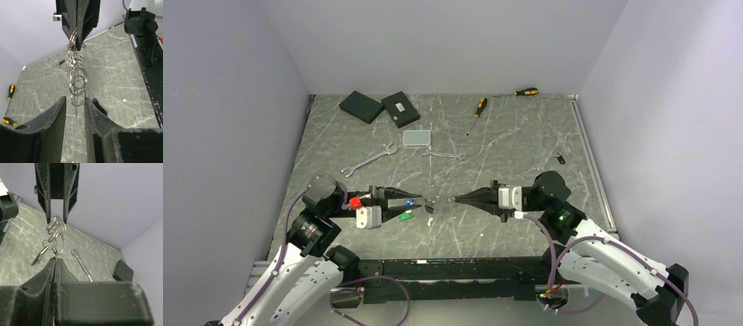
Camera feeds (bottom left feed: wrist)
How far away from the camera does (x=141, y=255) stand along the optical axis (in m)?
0.90

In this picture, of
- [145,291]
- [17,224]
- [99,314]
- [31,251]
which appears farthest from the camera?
[145,291]

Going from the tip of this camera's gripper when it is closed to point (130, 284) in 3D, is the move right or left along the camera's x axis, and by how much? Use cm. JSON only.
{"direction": "right", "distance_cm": 3.6}

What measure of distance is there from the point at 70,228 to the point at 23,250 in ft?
1.16

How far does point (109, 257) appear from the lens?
34.42 inches

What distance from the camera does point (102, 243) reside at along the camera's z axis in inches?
36.35

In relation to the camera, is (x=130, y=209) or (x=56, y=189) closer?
(x=56, y=189)

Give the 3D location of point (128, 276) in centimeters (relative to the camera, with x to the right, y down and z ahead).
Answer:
(23.7, 16.6, 79.8)

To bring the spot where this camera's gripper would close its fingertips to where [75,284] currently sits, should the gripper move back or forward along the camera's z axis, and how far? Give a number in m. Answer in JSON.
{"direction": "back", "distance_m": 0.113}

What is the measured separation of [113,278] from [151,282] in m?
0.19

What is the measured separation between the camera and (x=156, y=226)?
0.89 metres

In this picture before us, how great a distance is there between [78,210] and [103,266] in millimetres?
318

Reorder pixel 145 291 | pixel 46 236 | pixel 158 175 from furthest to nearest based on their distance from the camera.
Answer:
pixel 145 291, pixel 158 175, pixel 46 236

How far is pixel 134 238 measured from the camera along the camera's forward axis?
0.99 m

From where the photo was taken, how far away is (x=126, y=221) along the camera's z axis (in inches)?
34.77

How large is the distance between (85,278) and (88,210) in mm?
368

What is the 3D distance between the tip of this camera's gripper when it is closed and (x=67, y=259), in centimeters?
48.8

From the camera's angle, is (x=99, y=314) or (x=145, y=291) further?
(x=145, y=291)

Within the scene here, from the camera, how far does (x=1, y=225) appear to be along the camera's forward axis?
460 mm

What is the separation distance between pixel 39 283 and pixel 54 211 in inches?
28.67

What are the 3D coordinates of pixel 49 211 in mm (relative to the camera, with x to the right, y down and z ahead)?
(-46, -46, 206)

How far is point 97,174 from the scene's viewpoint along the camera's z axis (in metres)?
0.68

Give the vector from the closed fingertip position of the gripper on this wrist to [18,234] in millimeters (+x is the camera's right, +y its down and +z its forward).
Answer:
(-223, -59, 408)

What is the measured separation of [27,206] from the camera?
0.71 meters

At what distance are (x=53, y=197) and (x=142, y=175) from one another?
23.51 inches

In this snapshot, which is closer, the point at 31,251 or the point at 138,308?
the point at 138,308

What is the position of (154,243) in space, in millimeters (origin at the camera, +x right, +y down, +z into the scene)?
(393, -7, 858)
